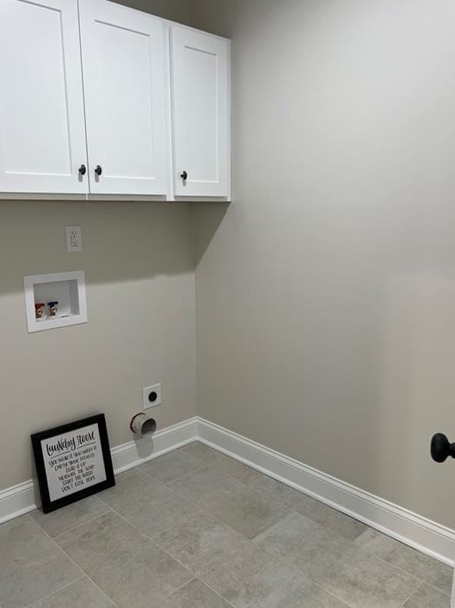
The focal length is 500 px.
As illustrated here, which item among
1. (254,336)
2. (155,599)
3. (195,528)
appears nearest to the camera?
(155,599)

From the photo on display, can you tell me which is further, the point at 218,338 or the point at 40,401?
the point at 218,338

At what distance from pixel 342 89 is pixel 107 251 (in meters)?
1.35

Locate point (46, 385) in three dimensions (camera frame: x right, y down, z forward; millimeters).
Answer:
(-881, 396, 2405)

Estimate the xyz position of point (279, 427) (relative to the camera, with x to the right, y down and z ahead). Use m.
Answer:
(0.28, 0.66, 2.64)

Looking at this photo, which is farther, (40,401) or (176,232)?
(176,232)

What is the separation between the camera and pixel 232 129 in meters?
2.60

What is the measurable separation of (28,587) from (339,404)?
1.50 m

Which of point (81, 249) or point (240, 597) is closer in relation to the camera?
point (240, 597)

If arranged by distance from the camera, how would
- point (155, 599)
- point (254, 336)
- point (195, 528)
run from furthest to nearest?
point (254, 336), point (195, 528), point (155, 599)

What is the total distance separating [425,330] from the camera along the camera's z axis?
6.49ft

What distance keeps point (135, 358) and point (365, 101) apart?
1727 mm

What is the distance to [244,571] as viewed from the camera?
1.98 meters

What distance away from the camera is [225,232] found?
2749mm

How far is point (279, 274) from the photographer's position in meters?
2.50

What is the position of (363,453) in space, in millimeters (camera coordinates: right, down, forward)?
(622, 683, 2272)

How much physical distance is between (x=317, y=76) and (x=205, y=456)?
210 cm

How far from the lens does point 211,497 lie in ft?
8.18

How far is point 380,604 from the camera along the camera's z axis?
5.95ft

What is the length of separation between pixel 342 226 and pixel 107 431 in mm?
1633

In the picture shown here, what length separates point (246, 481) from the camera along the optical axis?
2633 mm

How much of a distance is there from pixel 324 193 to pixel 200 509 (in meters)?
1.60

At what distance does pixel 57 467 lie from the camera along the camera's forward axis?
241 centimetres
